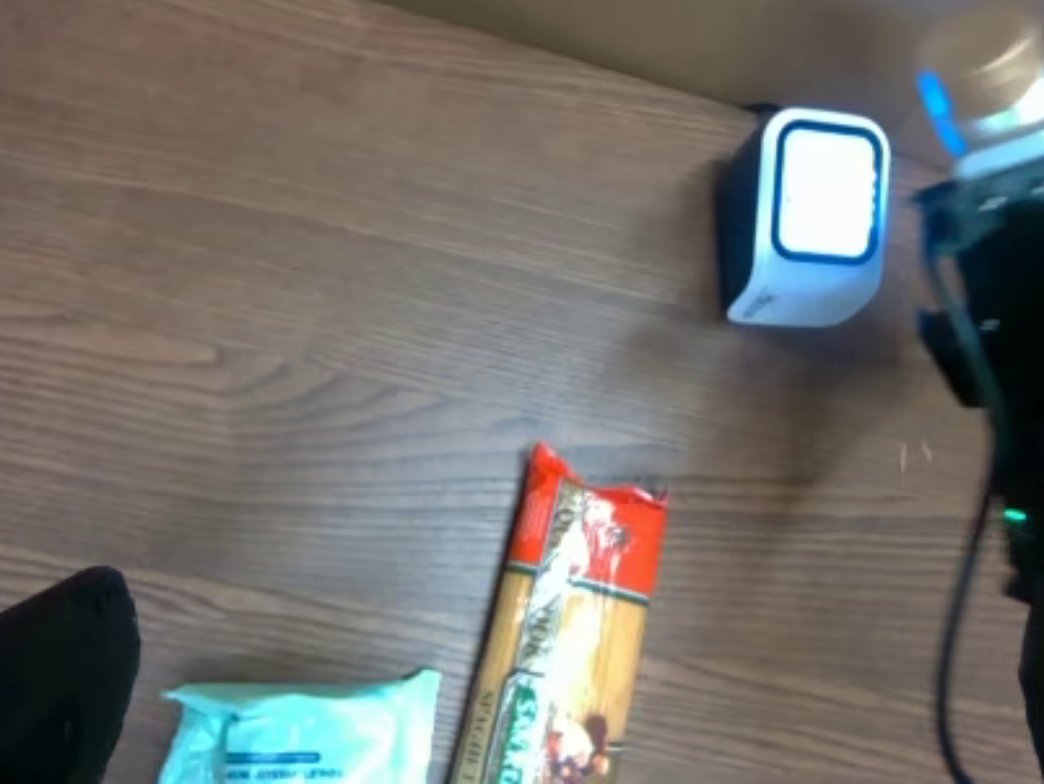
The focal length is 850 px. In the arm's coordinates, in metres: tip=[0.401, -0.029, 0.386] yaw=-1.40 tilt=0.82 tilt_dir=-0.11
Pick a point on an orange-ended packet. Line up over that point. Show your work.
Orange-ended packet: at (544, 730)
Spot straight below the gripper: (362, 602)
Offset right in the image ≈ 0.093 m
Offset up in the image ≈ -0.063 m
Image right, in the arm's axes = (cos(yaw), sin(yaw)) = (cos(-1.40), sin(-1.40)) = (0.170, -0.985)
Image up, in the arm's axes = (-sin(yaw), cos(yaw)) = (0.985, 0.170)
Move = offset right * image right + offset up * image up = 0.093 * (0.170, -0.985) + (-0.063) * (0.985, 0.170) = (-0.046, -0.102) m
New position = tip + move = (0.401, -0.029) + (-0.046, -0.102) = (0.355, -0.131) m
Distance to move = sqrt((-0.046)^2 + (-0.102)^2) = 0.112 m
Already lined up (within 0.02 m)? 0.112 >= 0.02, so no
